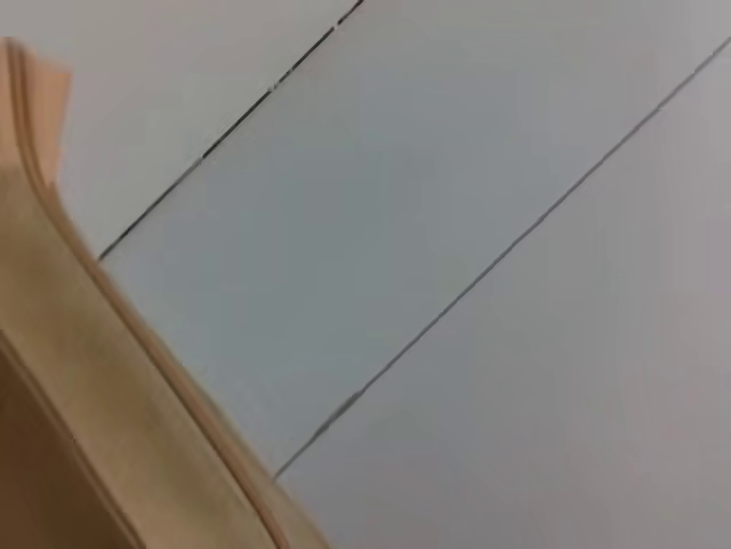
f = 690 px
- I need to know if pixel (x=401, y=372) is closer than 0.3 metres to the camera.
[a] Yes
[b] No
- b
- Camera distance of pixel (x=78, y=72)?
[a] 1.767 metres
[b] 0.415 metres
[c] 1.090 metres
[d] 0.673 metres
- d
